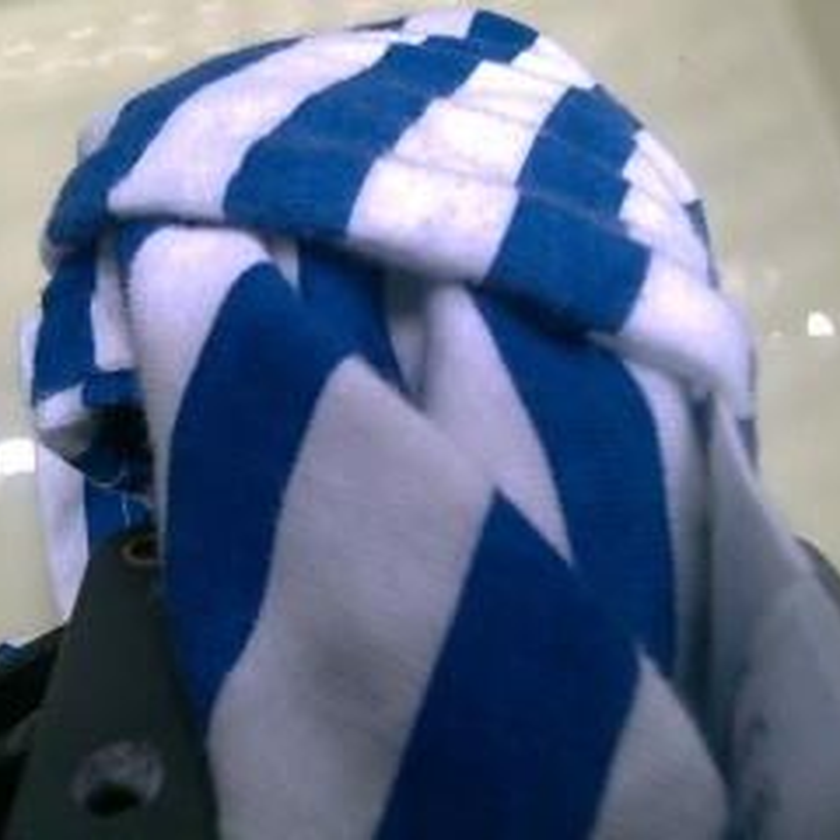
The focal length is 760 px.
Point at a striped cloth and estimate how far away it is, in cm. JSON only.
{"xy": [393, 351], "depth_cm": 6.9}
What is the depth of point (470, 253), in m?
0.066
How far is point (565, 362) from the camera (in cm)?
6.5
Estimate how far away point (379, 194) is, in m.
0.067
